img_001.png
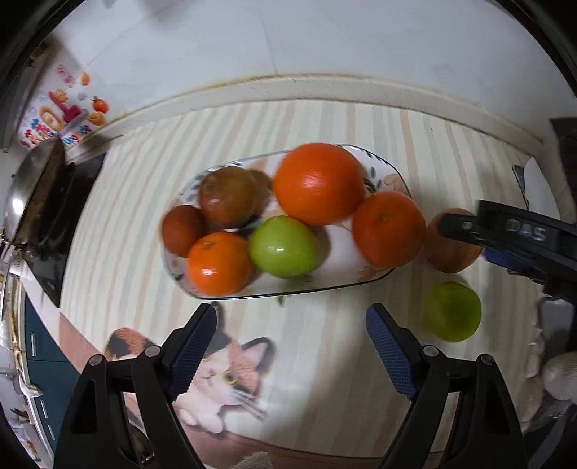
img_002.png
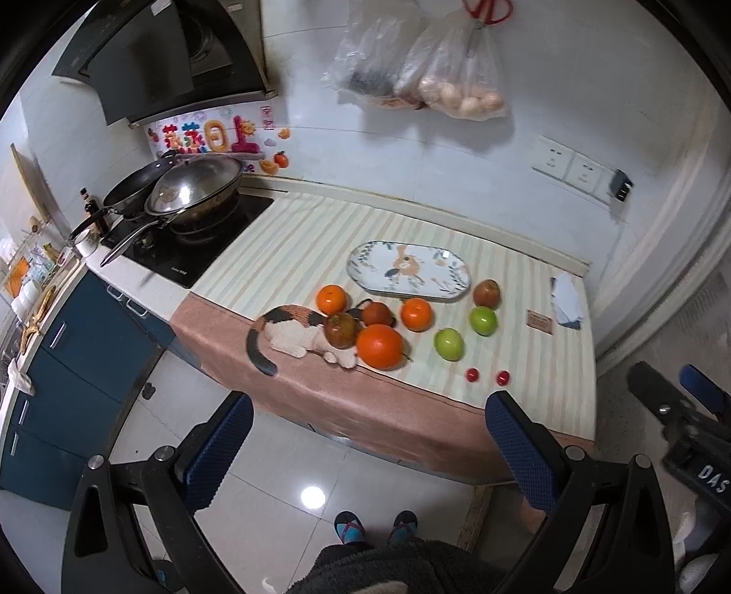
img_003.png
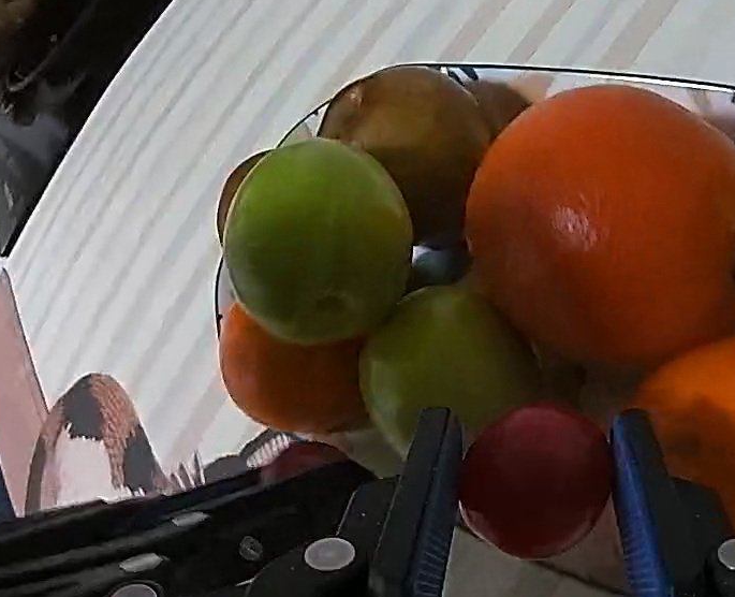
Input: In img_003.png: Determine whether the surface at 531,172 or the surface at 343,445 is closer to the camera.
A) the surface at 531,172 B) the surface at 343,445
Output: A) the surface at 531,172
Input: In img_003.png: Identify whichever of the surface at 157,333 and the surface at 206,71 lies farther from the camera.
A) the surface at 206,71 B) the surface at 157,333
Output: A) the surface at 206,71
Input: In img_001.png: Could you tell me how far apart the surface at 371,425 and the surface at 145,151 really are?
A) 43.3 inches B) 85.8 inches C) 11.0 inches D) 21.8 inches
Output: D) 21.8 inches
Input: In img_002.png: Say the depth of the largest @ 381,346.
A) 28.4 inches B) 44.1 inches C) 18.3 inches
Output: C) 18.3 inches
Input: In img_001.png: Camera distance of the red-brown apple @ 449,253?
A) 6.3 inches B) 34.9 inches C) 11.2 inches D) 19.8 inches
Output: A) 6.3 inches
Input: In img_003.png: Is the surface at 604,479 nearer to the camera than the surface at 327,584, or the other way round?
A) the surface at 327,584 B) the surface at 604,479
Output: A) the surface at 327,584
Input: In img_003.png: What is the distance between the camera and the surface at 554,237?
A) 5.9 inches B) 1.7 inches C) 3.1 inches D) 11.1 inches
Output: A) 5.9 inches
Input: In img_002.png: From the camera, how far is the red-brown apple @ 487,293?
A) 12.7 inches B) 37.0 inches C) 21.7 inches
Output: C) 21.7 inches
